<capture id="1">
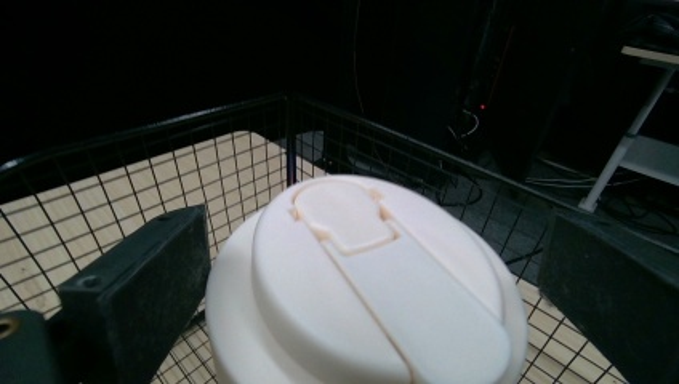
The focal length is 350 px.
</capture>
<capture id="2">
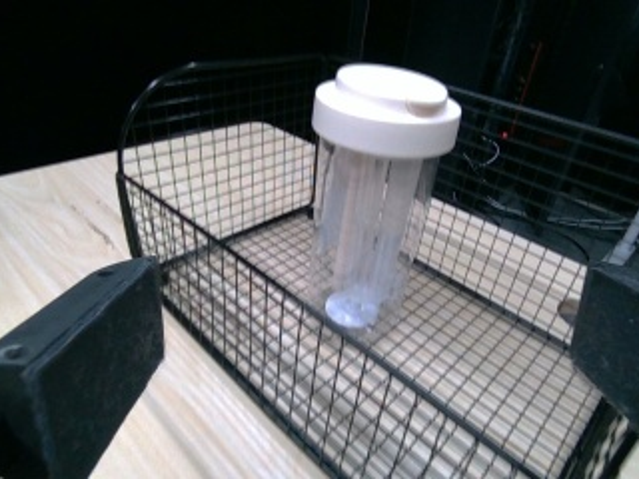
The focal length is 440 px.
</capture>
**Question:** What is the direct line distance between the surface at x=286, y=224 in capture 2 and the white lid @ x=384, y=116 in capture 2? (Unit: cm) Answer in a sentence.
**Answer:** The surface at x=286, y=224 in capture 2 and the white lid @ x=384, y=116 in capture 2 sit about 24.8 centimetres from each other.

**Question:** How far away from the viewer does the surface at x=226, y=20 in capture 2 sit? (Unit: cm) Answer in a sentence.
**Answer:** The depth at the surface at x=226, y=20 in capture 2 is 118.0 centimetres.

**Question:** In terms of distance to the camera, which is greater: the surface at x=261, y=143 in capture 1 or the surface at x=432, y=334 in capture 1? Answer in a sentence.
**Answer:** Between the surface at x=261, y=143 in capture 1 and the surface at x=432, y=334 in capture 1, the more distant from the lens is the surface at x=261, y=143 in capture 1.

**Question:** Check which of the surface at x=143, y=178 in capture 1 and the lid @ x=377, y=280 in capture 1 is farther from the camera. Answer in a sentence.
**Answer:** Comparing the lid @ x=377, y=280 in capture 1 and the surface at x=143, y=178 in capture 1, the more distant object is the surface at x=143, y=178 in capture 1.

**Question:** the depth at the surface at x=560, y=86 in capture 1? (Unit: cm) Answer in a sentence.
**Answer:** From the lens, the surface at x=560, y=86 in capture 1 is about 125.0 centimetres away.

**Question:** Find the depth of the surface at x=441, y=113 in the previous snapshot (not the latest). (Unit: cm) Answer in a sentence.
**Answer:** In camera coordinates, the surface at x=441, y=113 in the previous snapshot (not the latest) has a depth of 148.9 centimetres.

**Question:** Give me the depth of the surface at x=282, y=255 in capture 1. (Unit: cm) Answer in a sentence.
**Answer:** From the lens, the surface at x=282, y=255 in capture 1 is about 8.6 centimetres away.

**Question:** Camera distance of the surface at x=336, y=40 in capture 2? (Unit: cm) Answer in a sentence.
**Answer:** The surface at x=336, y=40 in capture 2 is at a depth of 148.5 centimetres.

